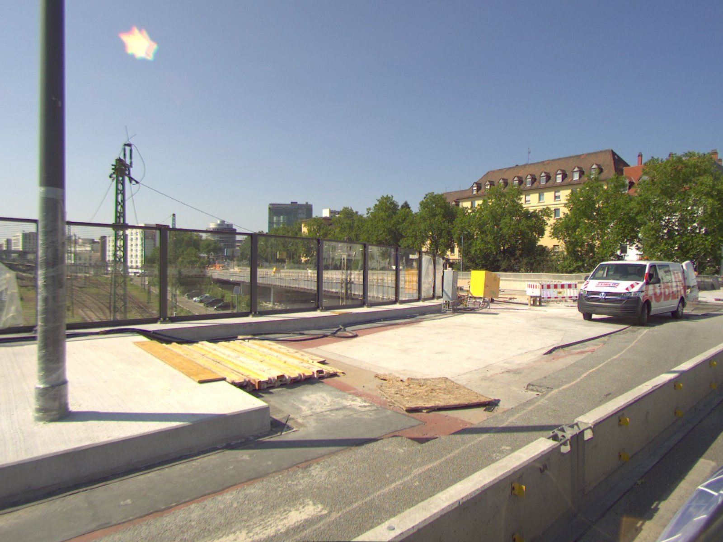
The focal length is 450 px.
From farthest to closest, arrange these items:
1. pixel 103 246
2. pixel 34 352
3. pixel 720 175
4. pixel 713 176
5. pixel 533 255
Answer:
pixel 533 255 → pixel 720 175 → pixel 713 176 → pixel 103 246 → pixel 34 352

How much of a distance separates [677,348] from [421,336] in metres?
4.86

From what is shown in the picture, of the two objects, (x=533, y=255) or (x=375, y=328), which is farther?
(x=533, y=255)

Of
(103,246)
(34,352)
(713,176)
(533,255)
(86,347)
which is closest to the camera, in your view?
(34,352)

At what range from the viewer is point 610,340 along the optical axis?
31.9 feet

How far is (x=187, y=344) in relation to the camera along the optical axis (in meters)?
8.01

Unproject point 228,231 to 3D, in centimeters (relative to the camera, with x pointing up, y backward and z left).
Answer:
(81, -967, 289)

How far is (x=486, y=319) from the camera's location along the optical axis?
13.6 m

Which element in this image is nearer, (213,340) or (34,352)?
(34,352)

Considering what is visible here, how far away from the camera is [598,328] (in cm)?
1248

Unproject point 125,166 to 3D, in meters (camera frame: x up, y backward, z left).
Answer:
(3.99, -17.55, 9.37)

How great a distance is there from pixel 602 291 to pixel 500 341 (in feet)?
21.1

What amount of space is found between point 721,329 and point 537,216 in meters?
69.5

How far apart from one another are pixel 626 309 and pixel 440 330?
21.8ft

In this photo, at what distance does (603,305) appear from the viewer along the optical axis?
552 inches

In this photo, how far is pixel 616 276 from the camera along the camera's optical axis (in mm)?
14511

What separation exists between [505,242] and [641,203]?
72.8 feet

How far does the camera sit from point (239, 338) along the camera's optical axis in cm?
856

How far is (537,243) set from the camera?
74651mm

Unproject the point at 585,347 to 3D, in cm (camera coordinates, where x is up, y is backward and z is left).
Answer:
(-151, -934, -460)

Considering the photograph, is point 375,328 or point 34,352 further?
point 375,328

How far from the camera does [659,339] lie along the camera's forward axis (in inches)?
394

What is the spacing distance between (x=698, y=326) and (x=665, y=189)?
55.3m
